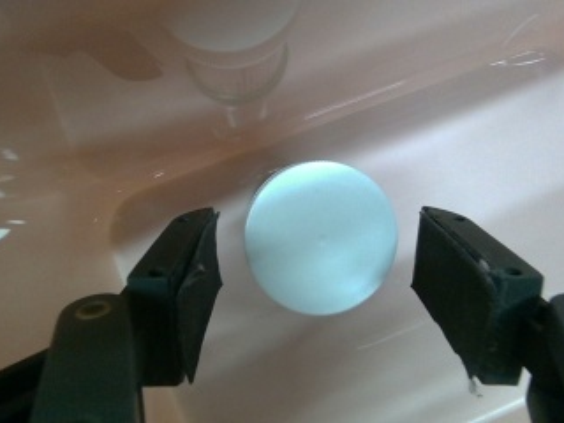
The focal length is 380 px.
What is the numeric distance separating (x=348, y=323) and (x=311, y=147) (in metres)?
0.07

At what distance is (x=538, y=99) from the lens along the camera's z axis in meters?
0.16

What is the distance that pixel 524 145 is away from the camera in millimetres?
160

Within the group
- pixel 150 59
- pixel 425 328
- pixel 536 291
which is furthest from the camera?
pixel 425 328

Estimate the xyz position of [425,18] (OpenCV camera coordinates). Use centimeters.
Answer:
(5.6, -7.5, 14.9)

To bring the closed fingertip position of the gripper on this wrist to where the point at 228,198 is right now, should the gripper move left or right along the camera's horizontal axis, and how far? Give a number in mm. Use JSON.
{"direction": "left", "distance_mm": 30}

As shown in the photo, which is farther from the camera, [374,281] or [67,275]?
[67,275]

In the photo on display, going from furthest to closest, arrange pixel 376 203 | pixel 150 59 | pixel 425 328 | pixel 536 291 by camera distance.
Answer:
1. pixel 425 328
2. pixel 150 59
3. pixel 376 203
4. pixel 536 291

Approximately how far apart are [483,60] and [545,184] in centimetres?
5.9

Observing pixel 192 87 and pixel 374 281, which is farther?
pixel 192 87

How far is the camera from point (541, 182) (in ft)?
0.53

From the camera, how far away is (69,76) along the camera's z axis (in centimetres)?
13.9

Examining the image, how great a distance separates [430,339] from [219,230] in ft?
0.33

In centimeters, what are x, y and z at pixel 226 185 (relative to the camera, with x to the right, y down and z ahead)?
(-2.2, -1.0, 14.8)

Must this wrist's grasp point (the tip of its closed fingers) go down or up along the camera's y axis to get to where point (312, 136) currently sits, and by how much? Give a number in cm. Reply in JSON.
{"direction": "up", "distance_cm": 3.7}

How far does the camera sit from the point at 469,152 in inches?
6.22

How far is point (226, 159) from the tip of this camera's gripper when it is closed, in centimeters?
5.3

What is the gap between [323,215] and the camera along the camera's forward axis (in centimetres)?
9.8

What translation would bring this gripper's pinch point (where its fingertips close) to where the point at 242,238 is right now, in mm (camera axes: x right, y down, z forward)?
(-25, 3, 37)

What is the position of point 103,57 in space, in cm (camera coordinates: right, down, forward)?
(-6.6, -5.7, 14.0)

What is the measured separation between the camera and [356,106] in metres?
0.15

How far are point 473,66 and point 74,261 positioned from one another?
174 mm

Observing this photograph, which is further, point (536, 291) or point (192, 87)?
point (192, 87)

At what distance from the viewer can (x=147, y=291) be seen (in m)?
0.07

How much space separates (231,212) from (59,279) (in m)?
0.07

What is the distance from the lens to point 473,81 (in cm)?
15.6

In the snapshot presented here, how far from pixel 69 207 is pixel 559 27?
0.21 m
